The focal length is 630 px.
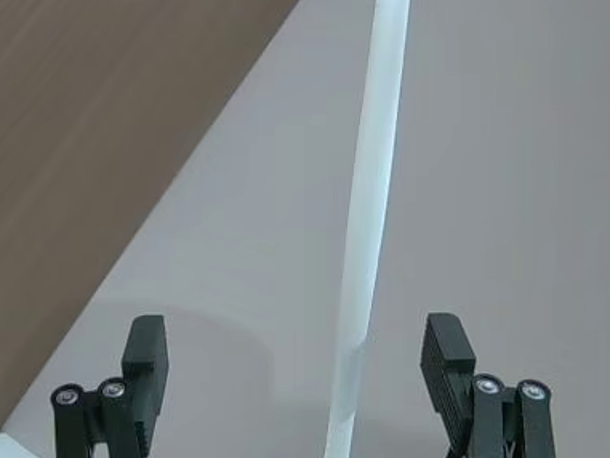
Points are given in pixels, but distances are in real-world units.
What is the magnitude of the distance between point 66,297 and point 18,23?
39.5 cm

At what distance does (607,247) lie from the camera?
2.157 feet

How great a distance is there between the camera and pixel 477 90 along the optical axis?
70.0cm

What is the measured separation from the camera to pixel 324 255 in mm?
732

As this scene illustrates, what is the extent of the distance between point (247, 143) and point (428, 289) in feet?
0.91

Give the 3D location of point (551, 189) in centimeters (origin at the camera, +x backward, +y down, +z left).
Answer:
(-67.3, -4.2, -25.9)

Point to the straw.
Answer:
[367,234]

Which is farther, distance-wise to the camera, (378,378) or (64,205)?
(378,378)

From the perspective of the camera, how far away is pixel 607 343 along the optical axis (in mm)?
647

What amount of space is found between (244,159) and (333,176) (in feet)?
0.38

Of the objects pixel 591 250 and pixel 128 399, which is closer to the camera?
pixel 128 399

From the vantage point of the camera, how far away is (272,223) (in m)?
0.75

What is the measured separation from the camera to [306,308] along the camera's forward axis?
2.396ft

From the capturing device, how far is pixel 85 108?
494 mm

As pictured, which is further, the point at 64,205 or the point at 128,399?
the point at 64,205

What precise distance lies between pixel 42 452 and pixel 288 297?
35.7 centimetres

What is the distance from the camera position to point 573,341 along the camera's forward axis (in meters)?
0.65

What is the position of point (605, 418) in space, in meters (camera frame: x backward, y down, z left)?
(-0.638, 0.186, -0.295)
